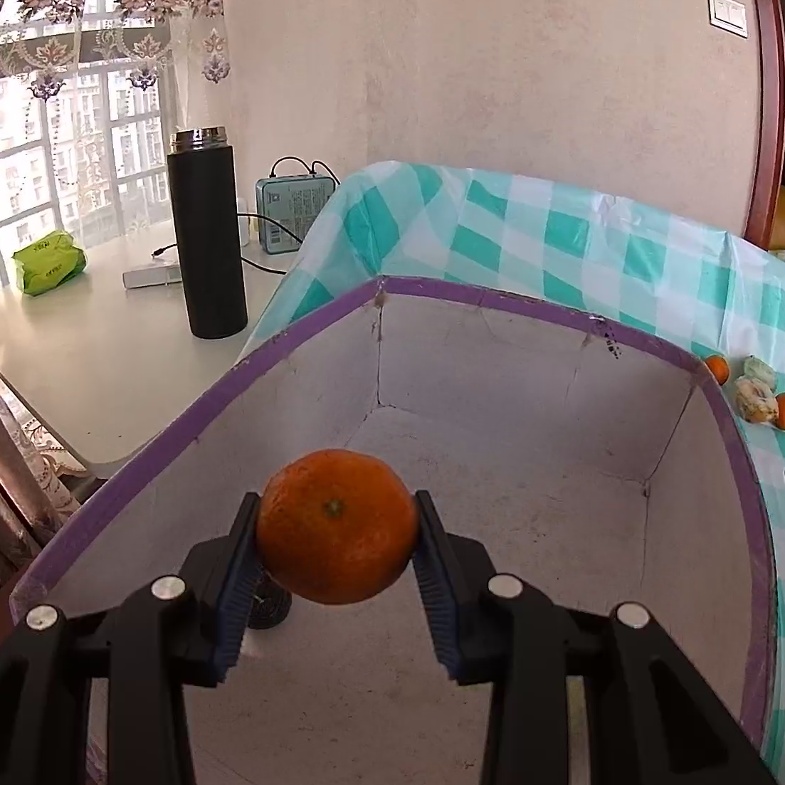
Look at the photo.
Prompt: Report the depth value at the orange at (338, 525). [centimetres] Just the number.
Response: 9.4

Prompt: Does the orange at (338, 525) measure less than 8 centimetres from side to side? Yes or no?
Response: Yes.

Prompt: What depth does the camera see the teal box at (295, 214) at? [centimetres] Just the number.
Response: 65.4

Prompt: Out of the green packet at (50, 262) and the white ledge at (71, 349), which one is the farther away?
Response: green packet

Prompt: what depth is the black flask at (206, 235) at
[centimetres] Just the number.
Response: 38.7

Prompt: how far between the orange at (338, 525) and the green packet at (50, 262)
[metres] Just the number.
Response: 0.768

